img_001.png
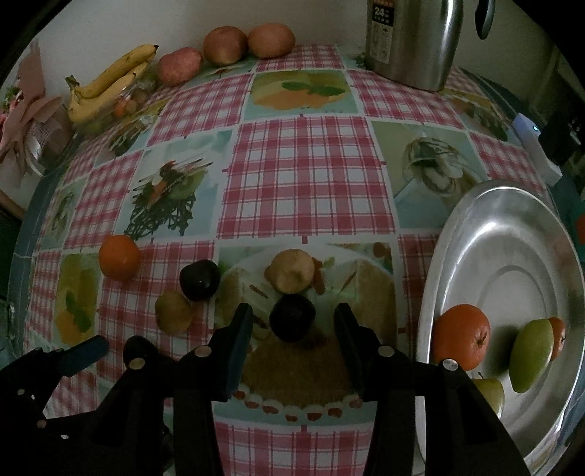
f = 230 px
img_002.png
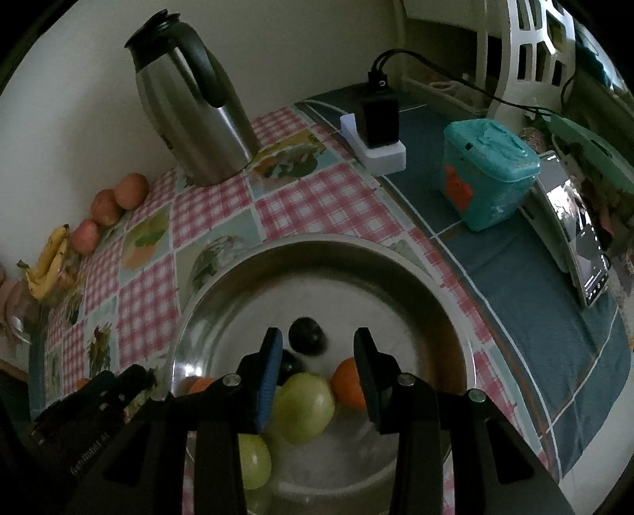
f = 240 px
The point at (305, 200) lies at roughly 26.5 cm from the camera.
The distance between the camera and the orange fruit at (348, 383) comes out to 14.6 cm.
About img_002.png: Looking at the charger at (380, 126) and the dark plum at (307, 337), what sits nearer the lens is the dark plum.
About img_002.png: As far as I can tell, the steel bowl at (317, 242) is 19.8 cm from the camera.
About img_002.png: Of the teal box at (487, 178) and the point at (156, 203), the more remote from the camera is the point at (156, 203).
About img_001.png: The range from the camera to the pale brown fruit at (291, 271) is 11.9 cm.
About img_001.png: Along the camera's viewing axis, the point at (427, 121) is 17.5 cm out.
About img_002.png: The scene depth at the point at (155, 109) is 20.6 cm.
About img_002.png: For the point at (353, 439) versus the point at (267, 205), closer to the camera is the point at (353, 439).
